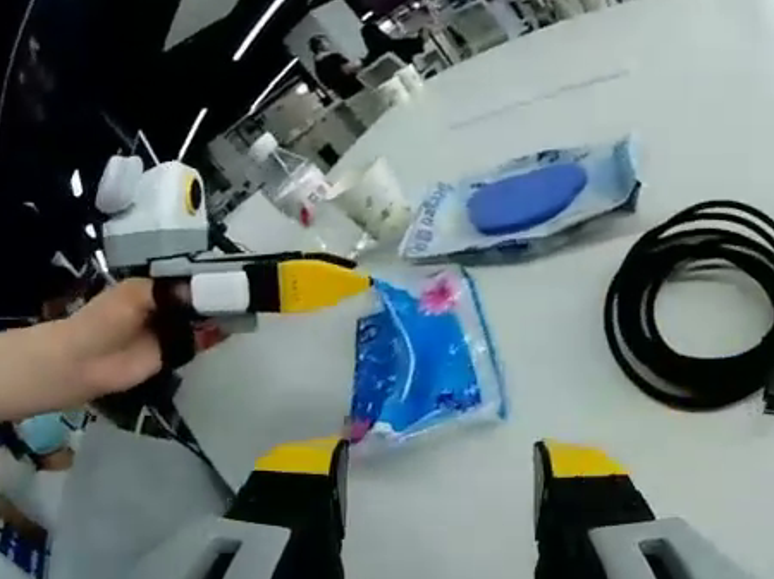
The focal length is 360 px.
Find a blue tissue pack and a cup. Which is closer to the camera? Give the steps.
Blue tissue pack: pixel (425, 354), depth: about 23.3 cm
Cup: pixel (368, 193), depth: about 33.8 cm
Compare the depths: 23.3 < 33.8
Closer: blue tissue pack
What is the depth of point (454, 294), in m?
0.265
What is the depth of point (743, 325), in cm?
12.7
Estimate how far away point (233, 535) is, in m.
0.050
